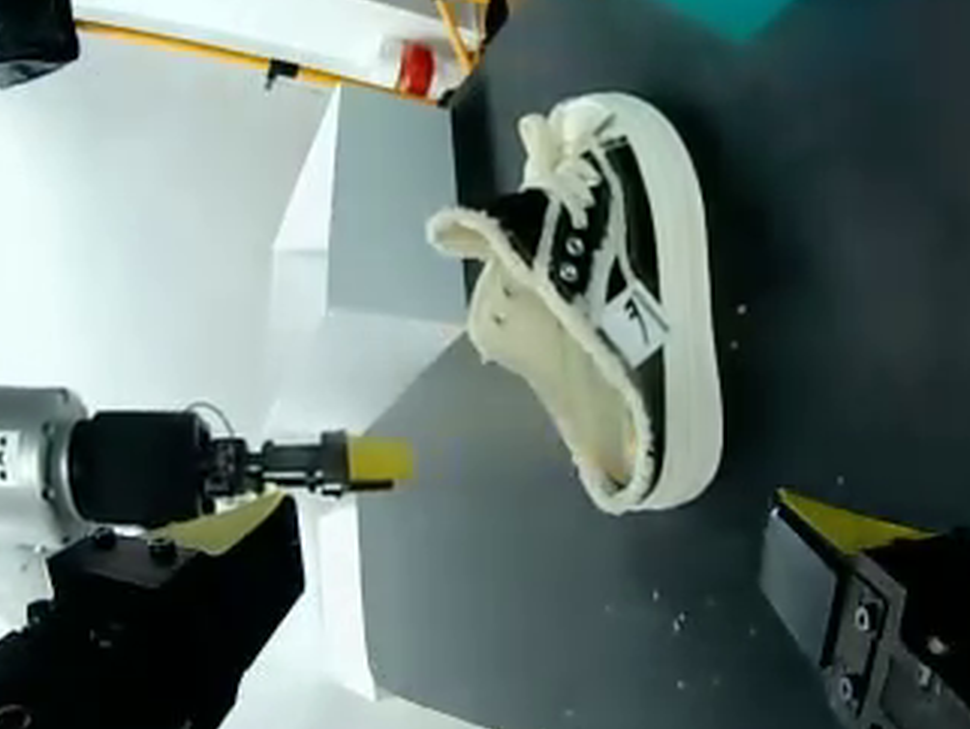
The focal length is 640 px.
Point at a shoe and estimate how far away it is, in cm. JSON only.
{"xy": [588, 299], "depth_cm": 32.2}
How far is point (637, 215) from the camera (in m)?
0.346
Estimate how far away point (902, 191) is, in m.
0.248
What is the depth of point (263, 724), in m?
1.254
